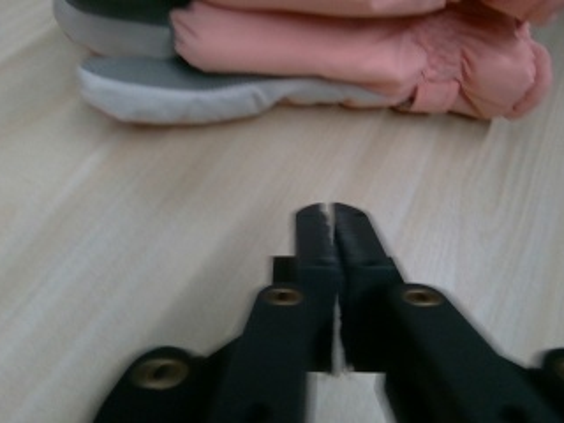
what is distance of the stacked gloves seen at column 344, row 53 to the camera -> 15.9 centimeters
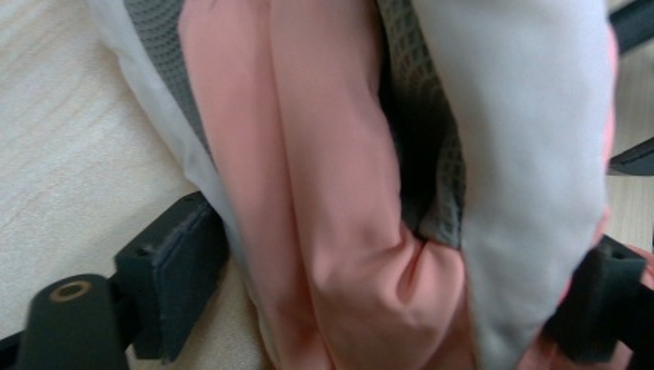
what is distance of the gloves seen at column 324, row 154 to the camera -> 6.3 centimeters
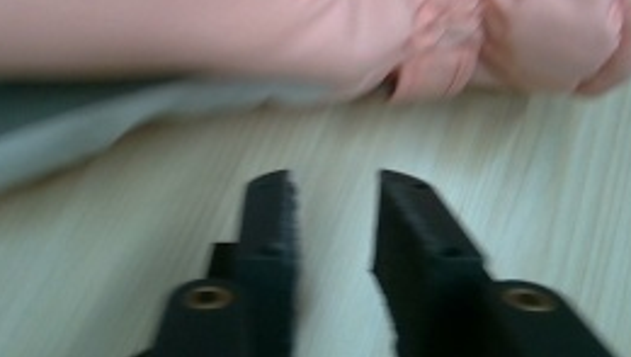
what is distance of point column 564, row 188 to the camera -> 16.0 centimeters
